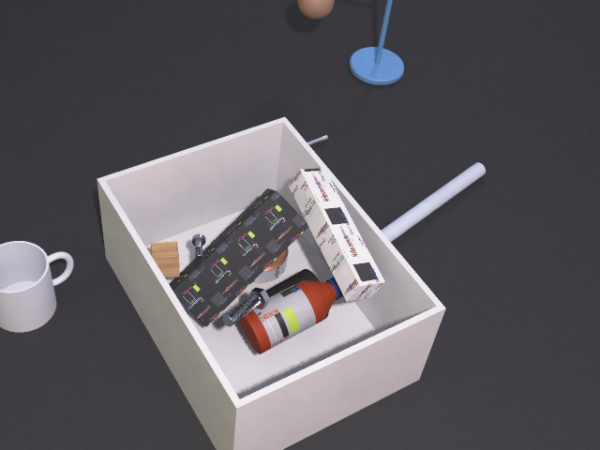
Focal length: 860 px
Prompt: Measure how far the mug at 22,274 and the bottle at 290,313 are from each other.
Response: About 40.7 cm.

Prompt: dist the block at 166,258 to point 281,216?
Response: About 17.1 cm.

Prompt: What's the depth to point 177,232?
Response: About 134.0 cm.

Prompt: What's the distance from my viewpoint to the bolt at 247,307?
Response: About 109.5 cm.

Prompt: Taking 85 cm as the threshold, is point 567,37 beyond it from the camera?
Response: Yes.

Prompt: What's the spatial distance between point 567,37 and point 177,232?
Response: About 97.2 cm.

